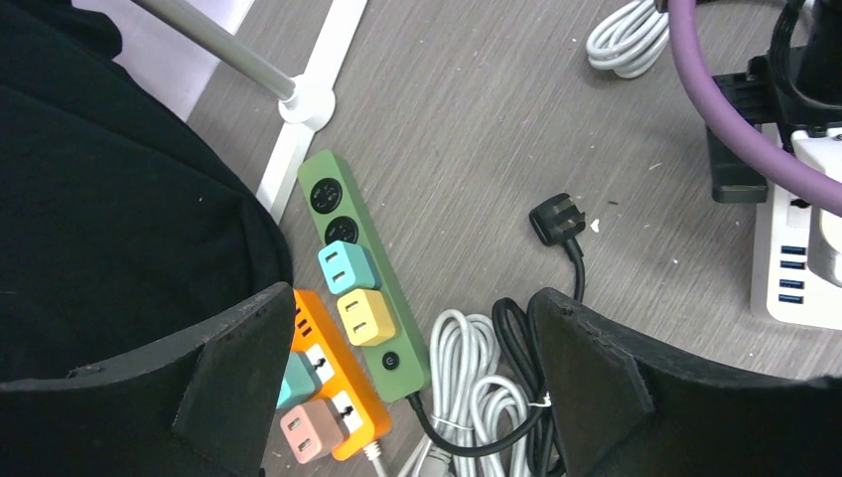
Suppose you tipped the photo onto its side so its top edge faced right. Which of the green power strip or the teal plug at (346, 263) would sit nearer the left edge?
A. the green power strip
B. the teal plug
Answer:
A
If the gripper pushed the teal plug sideways away from itself, which way would the teal plug slide, left or right, from the camera's view?
A. left
B. right
Answer:
A
Reading the photo row by row from the bottom, which of the green power strip or the teal plug would you reach first?
A. the green power strip
B. the teal plug
Answer:
A
